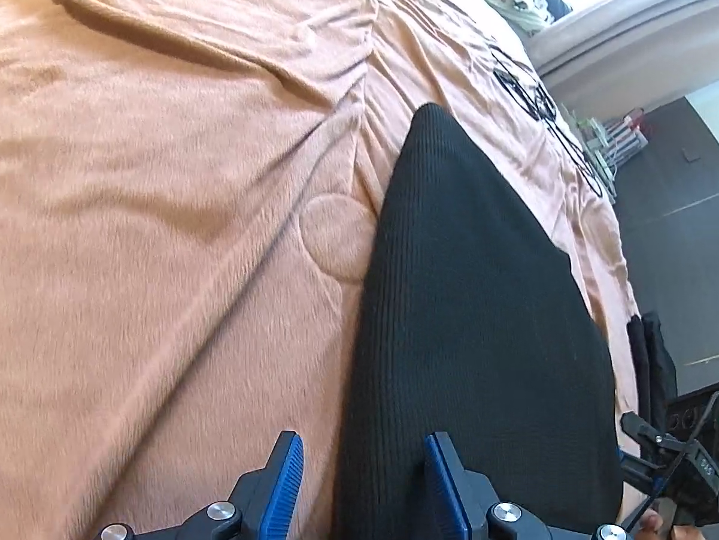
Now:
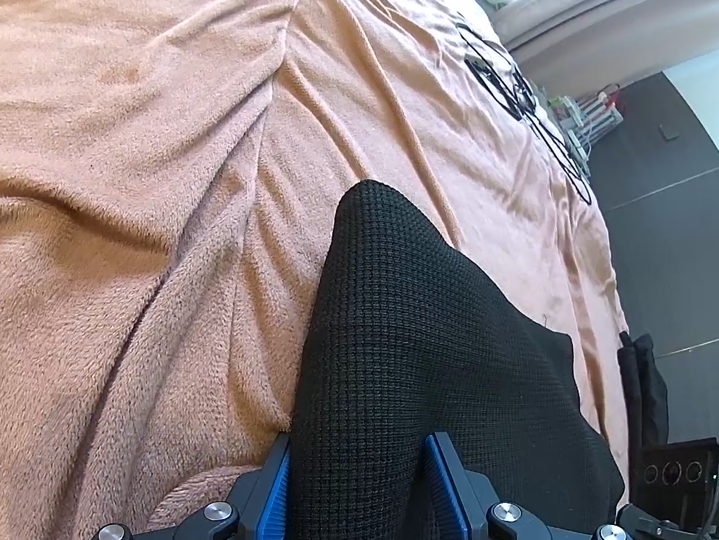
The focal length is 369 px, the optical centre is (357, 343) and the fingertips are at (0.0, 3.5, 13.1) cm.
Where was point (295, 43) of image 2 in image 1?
[376, 42]
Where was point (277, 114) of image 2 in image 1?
[371, 77]
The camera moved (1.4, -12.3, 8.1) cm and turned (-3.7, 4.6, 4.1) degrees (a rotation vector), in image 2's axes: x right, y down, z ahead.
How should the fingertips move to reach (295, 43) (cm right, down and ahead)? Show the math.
In image 1: (376, 42)
Lens distortion: too large to triangulate
Depth by eye ≈ 16.8 cm
Right of the camera ≈ -3.8 cm
Down from the camera ≈ -18.4 cm
From the fingertips = (right, down, depth) - fingertips = (-3.8, -18.4, 16.8) - (0.0, 3.5, 13.1) = (-3.8, -21.9, 3.7) cm
Between the fingers? no
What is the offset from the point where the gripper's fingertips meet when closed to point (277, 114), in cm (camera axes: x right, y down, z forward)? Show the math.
In image 1: (371, 77)
Lens distortion: too large to triangulate
Depth by eye ≈ 15.2 cm
Right of the camera ≈ -3.9 cm
Down from the camera ≈ -11.2 cm
From the fingertips = (right, down, depth) - fingertips = (-3.9, -11.2, 15.2) - (0.0, 3.5, 13.1) = (-3.9, -14.7, 2.1) cm
Between the fingers? no
